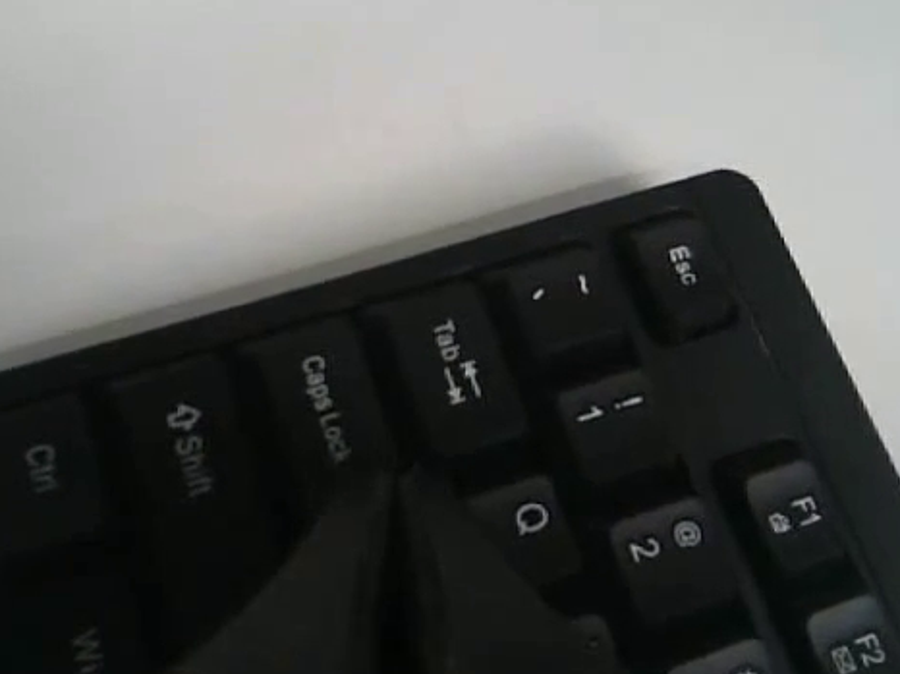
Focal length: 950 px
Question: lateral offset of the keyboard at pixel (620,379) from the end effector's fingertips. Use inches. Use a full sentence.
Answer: The arm's lateral step to align the jaws with the keyboard at pixel (620,379) is 1.3 inches to the right.

